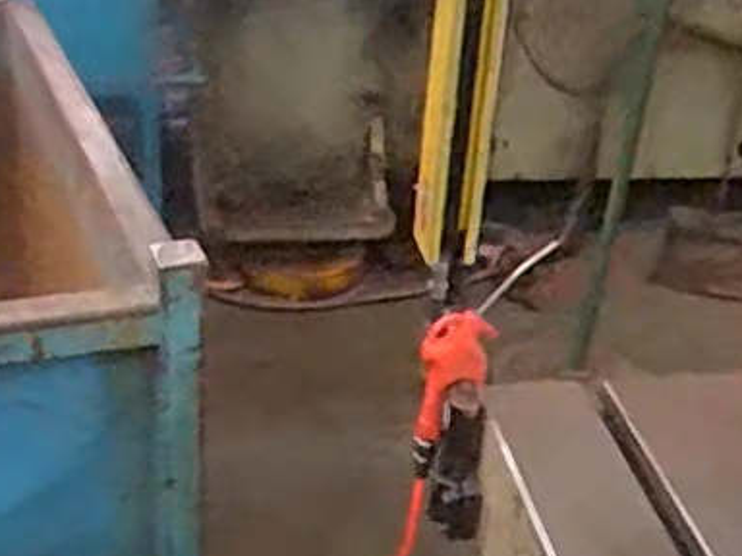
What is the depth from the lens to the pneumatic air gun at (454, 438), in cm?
106.6
